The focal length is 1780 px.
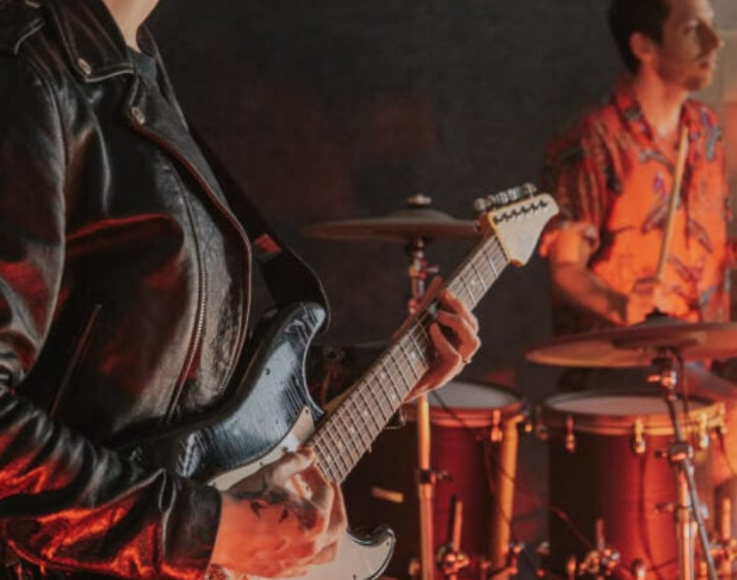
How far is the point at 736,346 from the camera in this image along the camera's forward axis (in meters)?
3.17

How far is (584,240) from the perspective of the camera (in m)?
4.15

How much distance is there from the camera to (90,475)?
1567mm

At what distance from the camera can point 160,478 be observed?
1604mm

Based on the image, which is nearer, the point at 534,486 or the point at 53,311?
the point at 53,311

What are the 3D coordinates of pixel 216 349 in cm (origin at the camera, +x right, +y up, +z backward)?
(-15, -6, -177)

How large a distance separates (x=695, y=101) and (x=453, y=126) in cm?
67

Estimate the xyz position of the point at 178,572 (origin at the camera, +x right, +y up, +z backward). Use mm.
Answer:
(-167, -249, -1596)

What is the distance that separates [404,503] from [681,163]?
37.1 inches

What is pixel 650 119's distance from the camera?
4.32 m

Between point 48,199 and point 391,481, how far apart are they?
228cm

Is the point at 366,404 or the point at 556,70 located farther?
the point at 556,70

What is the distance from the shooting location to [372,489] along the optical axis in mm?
3813

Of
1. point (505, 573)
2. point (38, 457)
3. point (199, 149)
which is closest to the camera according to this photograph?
point (38, 457)

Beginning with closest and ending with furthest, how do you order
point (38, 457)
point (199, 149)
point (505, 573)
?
point (38, 457) → point (199, 149) → point (505, 573)

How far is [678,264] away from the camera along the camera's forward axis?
14.0 ft

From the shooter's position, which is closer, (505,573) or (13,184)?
(13,184)

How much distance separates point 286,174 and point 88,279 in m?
2.84

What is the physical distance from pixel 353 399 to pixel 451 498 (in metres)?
1.84

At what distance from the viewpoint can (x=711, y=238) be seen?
14.2 feet

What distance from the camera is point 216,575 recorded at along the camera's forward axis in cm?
175

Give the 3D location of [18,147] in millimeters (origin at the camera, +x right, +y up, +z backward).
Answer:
(-303, 124, -1566)

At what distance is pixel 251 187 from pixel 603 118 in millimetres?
890
